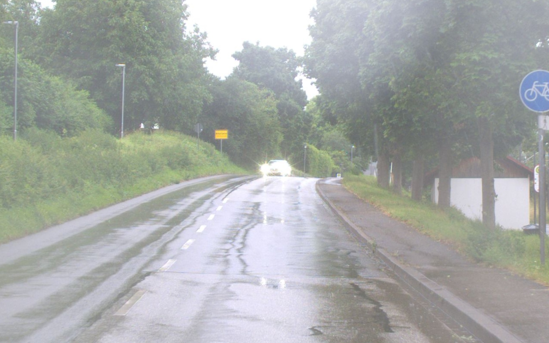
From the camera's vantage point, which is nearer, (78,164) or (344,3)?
(78,164)

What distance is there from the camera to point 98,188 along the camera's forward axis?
46840 mm

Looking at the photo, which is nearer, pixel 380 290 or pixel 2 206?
pixel 380 290

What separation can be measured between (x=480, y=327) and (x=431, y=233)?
60.8 feet

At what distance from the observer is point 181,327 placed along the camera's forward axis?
1493 centimetres

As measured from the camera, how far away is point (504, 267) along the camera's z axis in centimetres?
2258

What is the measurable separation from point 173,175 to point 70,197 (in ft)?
89.6

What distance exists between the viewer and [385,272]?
23209 mm

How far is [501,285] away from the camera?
1871 centimetres

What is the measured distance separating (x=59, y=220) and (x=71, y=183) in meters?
9.65

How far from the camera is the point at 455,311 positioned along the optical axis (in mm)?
16611

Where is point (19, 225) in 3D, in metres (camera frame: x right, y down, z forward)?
(-5.12, 1.08, 29.90)

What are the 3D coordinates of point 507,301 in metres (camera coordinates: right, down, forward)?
(2.59, 1.44, 16.52)

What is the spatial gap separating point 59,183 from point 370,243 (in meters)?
12.9

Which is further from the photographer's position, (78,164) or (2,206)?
(78,164)

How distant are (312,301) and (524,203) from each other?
6129 centimetres

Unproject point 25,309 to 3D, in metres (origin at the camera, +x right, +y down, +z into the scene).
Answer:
(-2.71, 1.49, 16.14)

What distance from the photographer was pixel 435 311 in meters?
16.7

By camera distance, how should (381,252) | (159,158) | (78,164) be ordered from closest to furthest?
(381,252), (78,164), (159,158)

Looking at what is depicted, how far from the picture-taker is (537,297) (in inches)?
675

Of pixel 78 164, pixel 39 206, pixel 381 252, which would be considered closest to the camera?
pixel 381 252

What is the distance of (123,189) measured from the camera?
50.2 meters

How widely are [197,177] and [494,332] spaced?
65.6 metres
